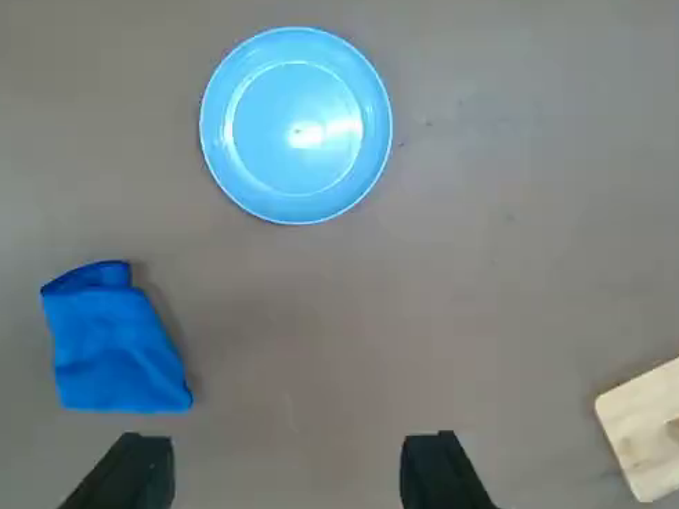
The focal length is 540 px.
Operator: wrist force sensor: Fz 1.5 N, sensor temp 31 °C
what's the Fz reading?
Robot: Fz is reading 1.5 N.
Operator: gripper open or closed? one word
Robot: Open
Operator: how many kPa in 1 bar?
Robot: 1 bar is 100 kPa.
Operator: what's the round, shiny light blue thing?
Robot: A plate
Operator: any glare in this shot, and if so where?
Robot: Yes, on the plate
Operator: Can you see whether point (616, 472) or the plastic plate at (296, 125) is farther from the camera? Tell me briefly.
Robot: Point (616, 472), by depth.
